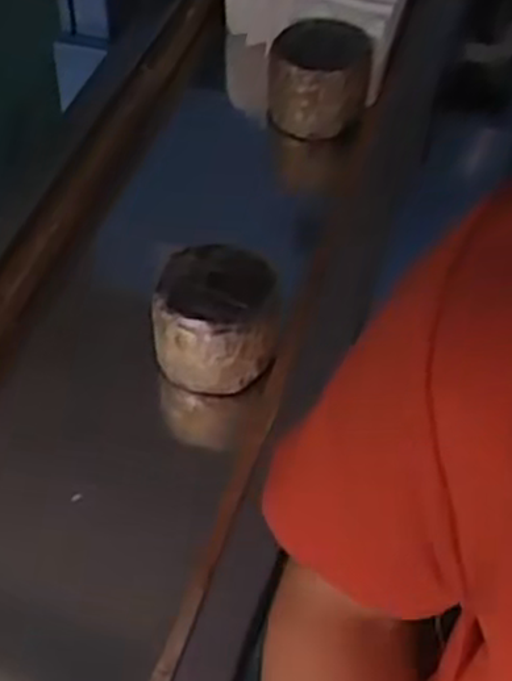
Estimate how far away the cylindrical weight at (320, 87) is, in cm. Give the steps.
Endpoints: (320, 18), (320, 140)
Actual span ≈ 11.2 cm
Span in the image = 140 - 18 = 122 px
Focal length ≈ 950 px
Distance from the camera = focal length * actual span / span in the image = 950 * 11.2 / 122 = 87.2 cm
